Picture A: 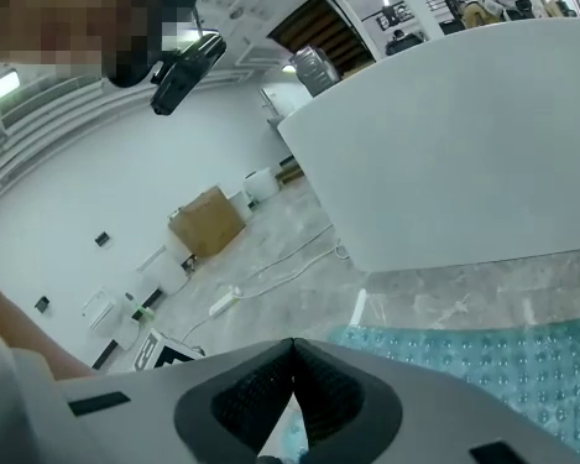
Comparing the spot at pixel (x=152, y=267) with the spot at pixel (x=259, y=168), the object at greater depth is the spot at pixel (x=259, y=168).
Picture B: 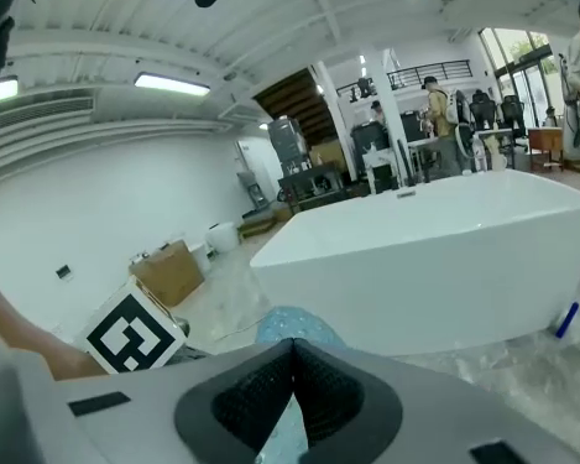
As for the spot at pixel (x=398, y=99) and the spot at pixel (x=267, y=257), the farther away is the spot at pixel (x=398, y=99).
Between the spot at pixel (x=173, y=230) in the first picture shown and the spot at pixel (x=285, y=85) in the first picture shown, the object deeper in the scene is the spot at pixel (x=285, y=85) in the first picture shown.
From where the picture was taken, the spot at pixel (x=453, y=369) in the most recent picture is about 0.48 m away.
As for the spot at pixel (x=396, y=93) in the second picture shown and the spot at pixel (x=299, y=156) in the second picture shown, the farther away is the spot at pixel (x=396, y=93) in the second picture shown.
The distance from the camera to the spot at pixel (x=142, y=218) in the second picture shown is 2.57 m.
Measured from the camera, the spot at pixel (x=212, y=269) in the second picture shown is 2.82 m away.
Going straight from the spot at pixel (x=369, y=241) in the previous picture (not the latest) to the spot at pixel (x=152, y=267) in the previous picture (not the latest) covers 2.04 m.
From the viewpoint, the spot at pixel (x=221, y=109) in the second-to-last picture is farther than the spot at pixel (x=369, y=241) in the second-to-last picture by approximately 2.85 m.
